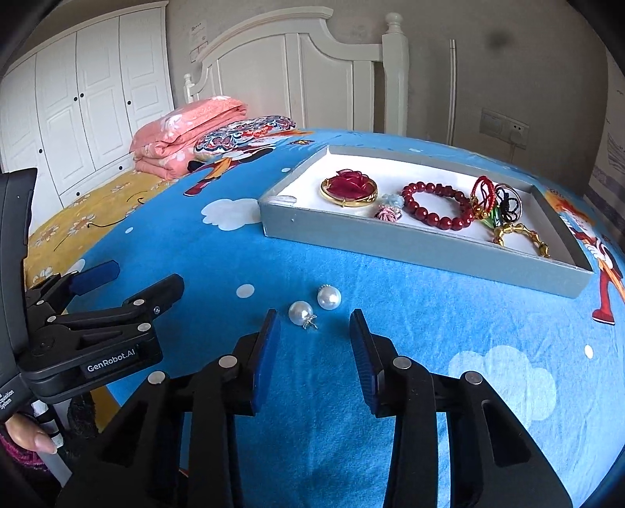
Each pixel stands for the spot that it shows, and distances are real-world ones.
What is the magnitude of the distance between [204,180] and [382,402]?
366 mm

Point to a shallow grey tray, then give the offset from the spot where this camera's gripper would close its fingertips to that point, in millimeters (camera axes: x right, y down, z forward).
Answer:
(410, 250), offset (64, -42, 26)

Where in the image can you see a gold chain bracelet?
(524, 238)

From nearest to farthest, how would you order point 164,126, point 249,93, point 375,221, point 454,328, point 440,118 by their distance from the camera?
point 454,328
point 375,221
point 440,118
point 164,126
point 249,93

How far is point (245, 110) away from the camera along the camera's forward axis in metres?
1.072

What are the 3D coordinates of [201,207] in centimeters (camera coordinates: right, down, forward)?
(-13.3, -6.0, 25.7)

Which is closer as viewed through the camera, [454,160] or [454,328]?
[454,328]

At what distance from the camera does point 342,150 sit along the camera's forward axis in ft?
0.958

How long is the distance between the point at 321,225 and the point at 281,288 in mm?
52

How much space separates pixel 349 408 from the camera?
96 mm

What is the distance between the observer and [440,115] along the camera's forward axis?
2.060ft

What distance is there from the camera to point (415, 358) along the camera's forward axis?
0.111 meters

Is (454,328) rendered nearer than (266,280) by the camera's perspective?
Yes

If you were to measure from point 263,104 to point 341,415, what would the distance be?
49.54 inches

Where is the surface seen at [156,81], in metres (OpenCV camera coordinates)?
(-1.362, -1.533, 1.311)

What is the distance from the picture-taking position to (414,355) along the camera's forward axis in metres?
0.113

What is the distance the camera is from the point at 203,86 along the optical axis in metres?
1.176

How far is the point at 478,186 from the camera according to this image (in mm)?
239

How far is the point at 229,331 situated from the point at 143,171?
57.33 inches

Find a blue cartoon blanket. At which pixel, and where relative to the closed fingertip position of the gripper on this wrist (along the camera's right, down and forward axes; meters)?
(410, 332), offset (0.053, 0.005, -0.006)
